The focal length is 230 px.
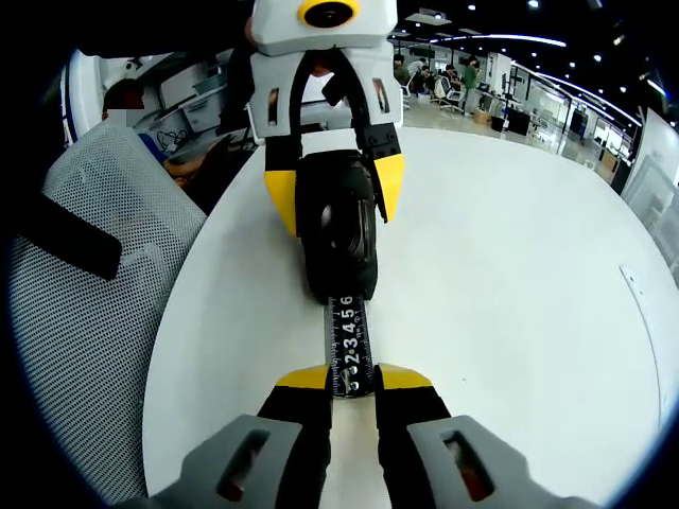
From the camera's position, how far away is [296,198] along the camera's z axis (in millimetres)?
130

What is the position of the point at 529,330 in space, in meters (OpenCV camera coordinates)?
(0.140, 0.053, 0.124)

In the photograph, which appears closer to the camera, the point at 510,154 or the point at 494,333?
the point at 494,333

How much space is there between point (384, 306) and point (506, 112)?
5.03 metres

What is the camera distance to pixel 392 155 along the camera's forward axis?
0.439ft

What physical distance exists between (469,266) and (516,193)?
19.0 centimetres

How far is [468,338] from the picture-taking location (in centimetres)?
12.9

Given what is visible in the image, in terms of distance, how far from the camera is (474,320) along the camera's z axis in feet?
0.45

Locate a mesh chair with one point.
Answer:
(86,298)

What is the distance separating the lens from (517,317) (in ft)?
0.44

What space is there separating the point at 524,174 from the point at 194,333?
1.696 ft

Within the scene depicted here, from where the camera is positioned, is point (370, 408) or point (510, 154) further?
point (510, 154)

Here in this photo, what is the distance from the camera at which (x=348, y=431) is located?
99mm

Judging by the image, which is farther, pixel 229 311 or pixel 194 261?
pixel 194 261

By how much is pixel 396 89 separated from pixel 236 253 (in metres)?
0.19

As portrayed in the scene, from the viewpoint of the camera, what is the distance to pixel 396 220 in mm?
211

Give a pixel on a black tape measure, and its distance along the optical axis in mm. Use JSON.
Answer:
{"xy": [337, 239], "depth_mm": 119}

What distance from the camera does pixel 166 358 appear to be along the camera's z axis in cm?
12.5

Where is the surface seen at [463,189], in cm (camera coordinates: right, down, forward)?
(14.6, -9.0, 24.8)
